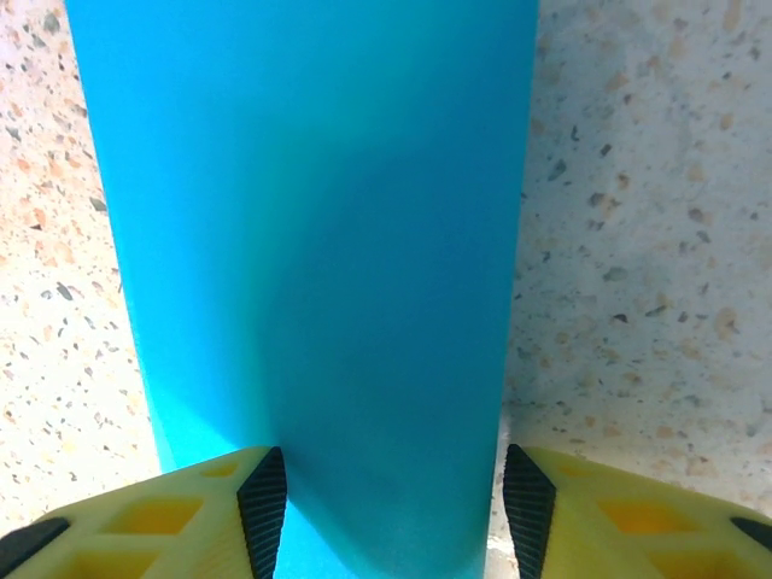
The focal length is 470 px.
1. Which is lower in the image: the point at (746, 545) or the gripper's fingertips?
The point at (746, 545)
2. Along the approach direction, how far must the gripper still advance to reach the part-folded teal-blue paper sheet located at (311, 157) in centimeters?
Approx. 1.8 cm
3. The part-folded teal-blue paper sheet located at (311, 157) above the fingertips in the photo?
Yes
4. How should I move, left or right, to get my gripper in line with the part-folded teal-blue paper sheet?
Left
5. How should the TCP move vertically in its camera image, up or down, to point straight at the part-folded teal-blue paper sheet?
Up
